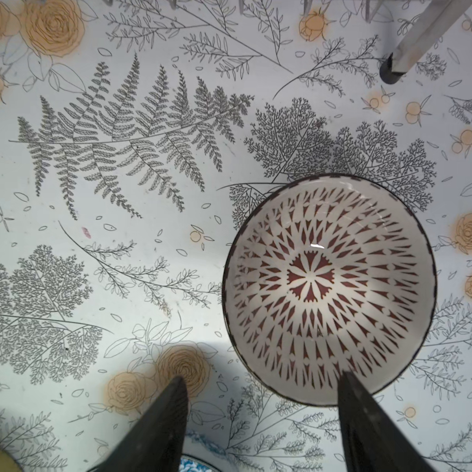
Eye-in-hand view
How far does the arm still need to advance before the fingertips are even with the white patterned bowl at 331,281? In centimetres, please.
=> 9.0 centimetres
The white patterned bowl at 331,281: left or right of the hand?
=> right
